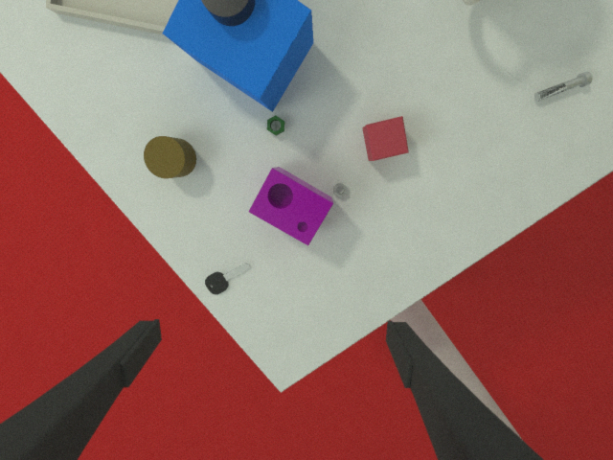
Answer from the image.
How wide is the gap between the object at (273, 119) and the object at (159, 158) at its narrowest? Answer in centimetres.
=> 7.7 cm.
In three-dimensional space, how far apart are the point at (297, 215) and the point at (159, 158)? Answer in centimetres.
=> 14.0 cm.
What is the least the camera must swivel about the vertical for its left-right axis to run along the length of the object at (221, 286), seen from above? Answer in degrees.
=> 30°.
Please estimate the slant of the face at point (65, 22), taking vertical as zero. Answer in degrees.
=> 90°.
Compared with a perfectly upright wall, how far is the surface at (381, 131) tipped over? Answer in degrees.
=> 90°.
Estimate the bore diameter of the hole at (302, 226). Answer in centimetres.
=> 0.9 cm.
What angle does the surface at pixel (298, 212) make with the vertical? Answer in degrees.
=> 90°.
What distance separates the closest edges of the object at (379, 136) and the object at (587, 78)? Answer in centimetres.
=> 12.7 cm.
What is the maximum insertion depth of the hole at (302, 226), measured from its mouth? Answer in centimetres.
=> 0.5 cm.
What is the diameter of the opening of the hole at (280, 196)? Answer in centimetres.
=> 2.2 cm.
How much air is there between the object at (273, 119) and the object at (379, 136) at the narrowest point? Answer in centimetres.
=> 7.5 cm.
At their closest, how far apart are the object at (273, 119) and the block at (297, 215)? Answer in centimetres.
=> 3.0 cm.
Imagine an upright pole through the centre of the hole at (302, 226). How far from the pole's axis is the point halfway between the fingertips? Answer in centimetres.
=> 0.7 cm.
